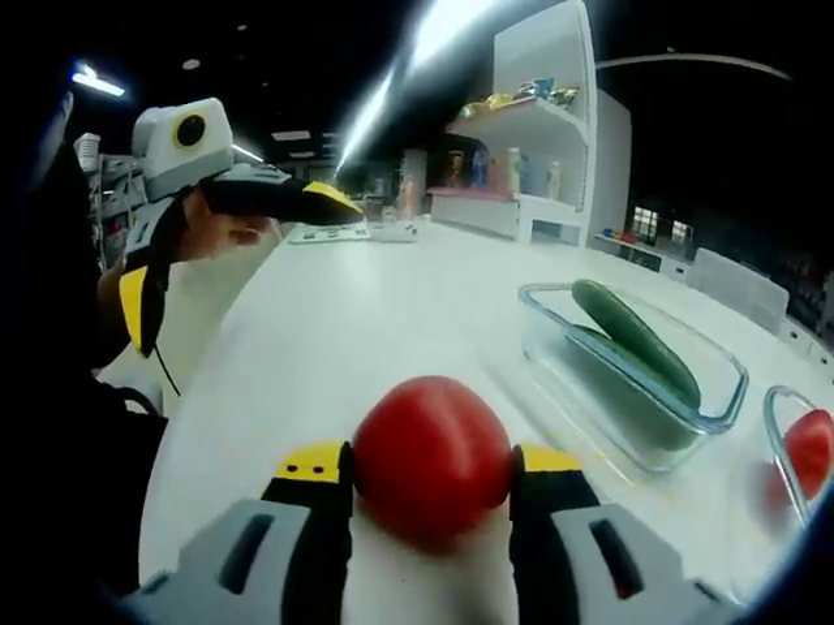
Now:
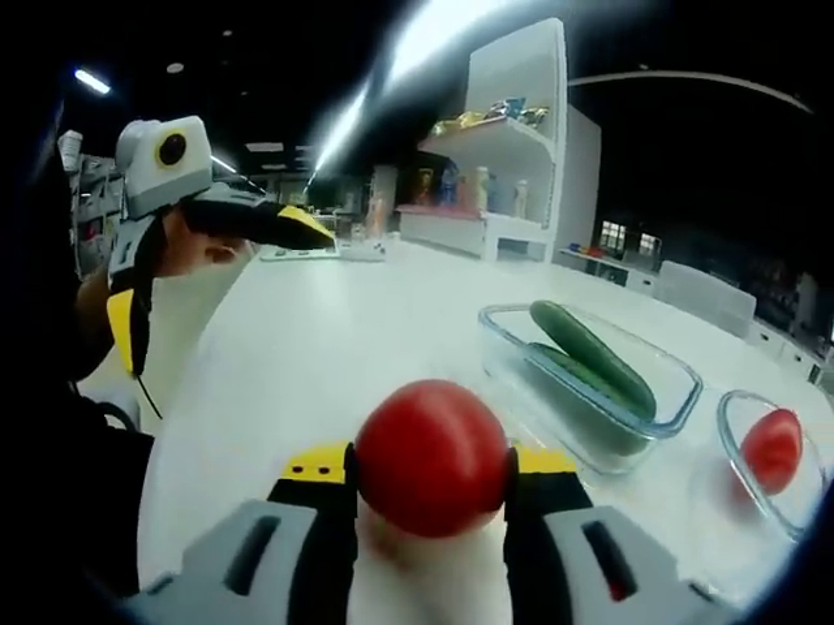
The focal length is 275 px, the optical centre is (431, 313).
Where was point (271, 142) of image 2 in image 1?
[297, 130]
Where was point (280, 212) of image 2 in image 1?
[306, 188]
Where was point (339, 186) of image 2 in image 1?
[368, 172]
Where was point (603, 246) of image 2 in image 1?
[636, 232]
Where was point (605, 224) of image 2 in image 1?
[637, 210]
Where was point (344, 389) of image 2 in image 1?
[373, 372]
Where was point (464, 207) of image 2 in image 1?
[496, 189]
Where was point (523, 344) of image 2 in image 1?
[568, 324]
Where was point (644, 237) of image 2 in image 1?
[676, 225]
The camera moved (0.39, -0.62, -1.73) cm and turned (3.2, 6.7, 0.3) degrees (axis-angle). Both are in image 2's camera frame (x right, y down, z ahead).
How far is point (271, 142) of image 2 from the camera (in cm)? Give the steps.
Match in image 1: (297, 130)
Lens distortion: too large to triangulate
Depth ≈ 437.3 cm
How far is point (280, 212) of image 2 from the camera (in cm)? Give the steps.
Match in image 1: (306, 188)
Lens distortion: too large to triangulate
Depth ≈ 16.8 cm
